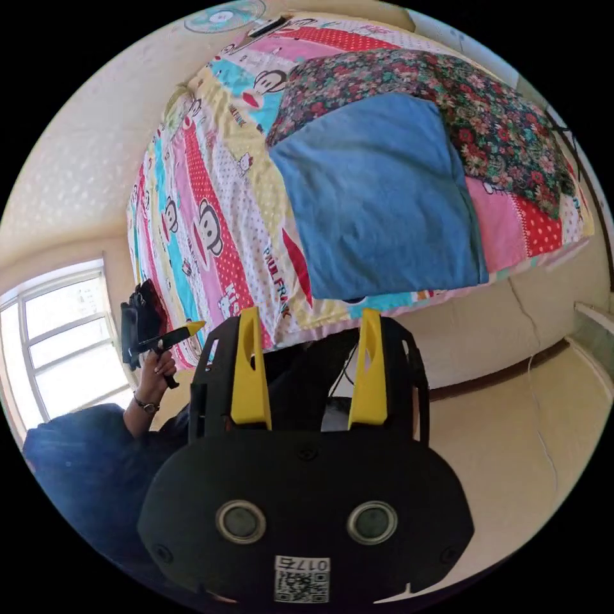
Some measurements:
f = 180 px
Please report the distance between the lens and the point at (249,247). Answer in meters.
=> Roughly 0.391 m.
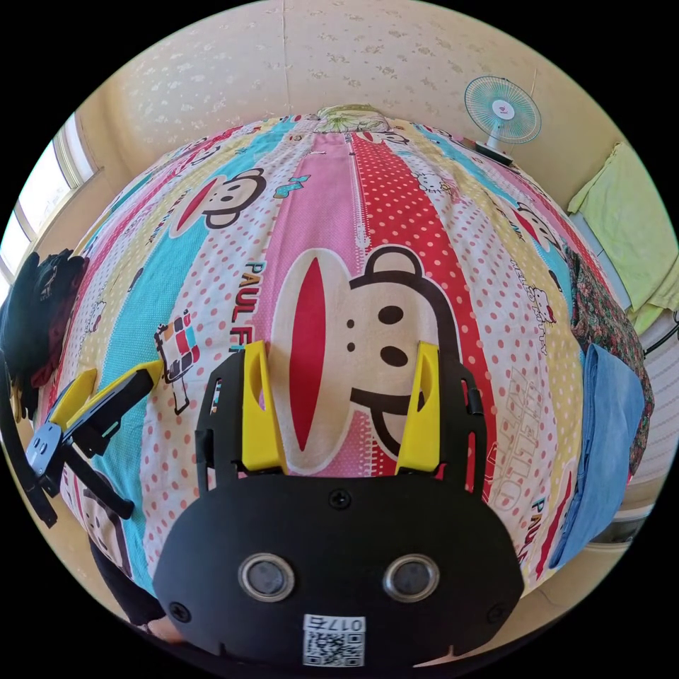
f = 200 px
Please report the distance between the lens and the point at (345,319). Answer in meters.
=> Roughly 0.165 m.
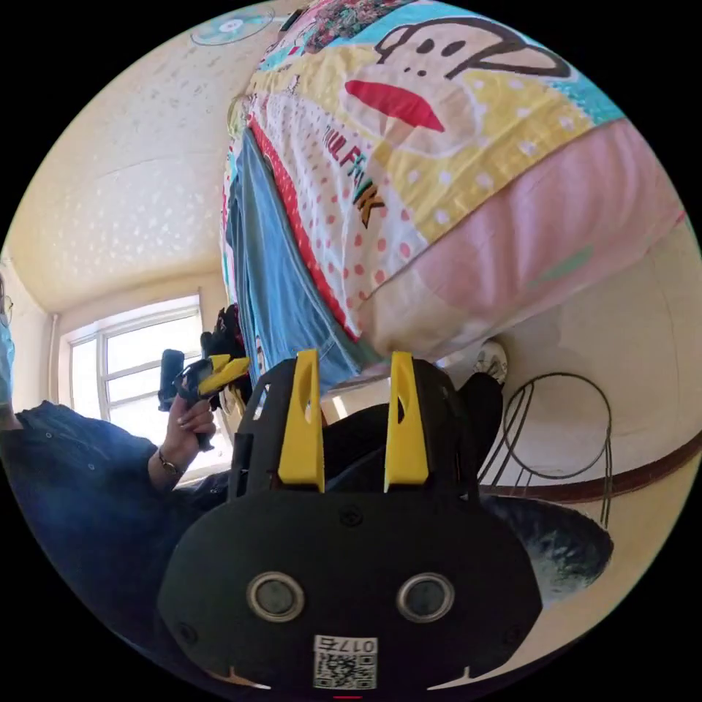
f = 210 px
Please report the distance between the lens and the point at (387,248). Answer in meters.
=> Roughly 0.108 m.
